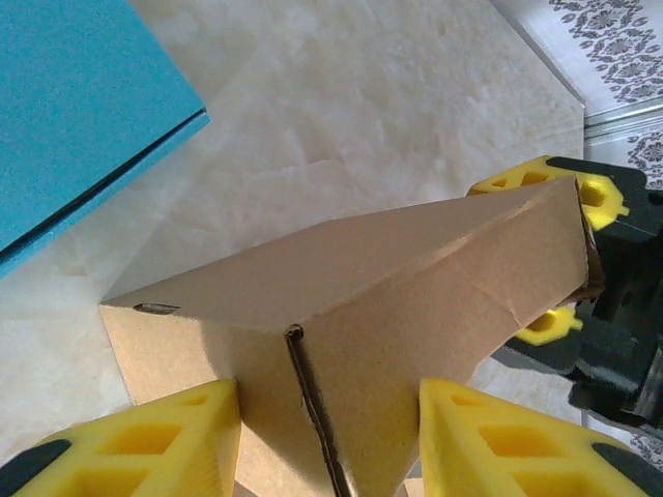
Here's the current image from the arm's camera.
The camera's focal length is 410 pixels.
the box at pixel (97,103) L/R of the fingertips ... left
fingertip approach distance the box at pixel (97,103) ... 102 millimetres
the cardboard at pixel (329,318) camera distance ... 78 millimetres
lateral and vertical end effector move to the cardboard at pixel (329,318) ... 0 millimetres to the right, 26 millimetres up
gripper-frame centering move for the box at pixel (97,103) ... 93 millimetres to the left, 55 millimetres up
